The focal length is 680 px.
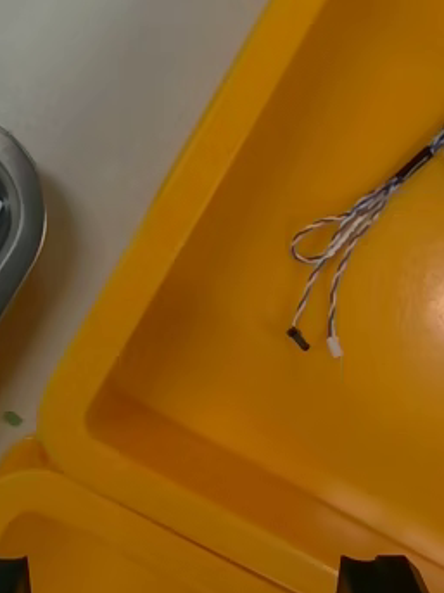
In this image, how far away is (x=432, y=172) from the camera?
0.312 m

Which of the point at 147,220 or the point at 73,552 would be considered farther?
the point at 73,552

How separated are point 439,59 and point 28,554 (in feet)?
0.938

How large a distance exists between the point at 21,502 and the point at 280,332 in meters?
0.132

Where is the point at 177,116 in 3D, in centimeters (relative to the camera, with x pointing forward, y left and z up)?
(29.2, 2.0, 7.8)

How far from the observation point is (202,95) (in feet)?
0.961

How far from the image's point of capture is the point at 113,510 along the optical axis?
0.780 ft

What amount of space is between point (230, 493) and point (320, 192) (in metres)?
0.133

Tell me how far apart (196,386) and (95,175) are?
10.2cm

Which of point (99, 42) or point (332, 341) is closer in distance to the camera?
point (99, 42)

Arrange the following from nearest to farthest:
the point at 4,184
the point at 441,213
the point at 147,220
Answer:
the point at 147,220 < the point at 4,184 < the point at 441,213

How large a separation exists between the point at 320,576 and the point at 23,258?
16.0 centimetres

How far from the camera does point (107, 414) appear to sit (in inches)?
10.45

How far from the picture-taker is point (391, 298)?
31.5cm

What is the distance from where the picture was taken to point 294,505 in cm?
29.5

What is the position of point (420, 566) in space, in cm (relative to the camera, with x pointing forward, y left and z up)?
(32.1, -8.9, -12.1)

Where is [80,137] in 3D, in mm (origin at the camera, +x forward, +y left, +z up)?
(286, 61, 68)

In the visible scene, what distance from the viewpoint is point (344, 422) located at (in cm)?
31.8

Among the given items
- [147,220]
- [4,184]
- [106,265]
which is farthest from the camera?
[106,265]

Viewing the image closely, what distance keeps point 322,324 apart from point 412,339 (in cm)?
4.4

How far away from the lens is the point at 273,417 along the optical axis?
31.2 cm

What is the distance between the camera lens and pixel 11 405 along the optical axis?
29.3cm

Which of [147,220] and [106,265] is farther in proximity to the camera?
[106,265]
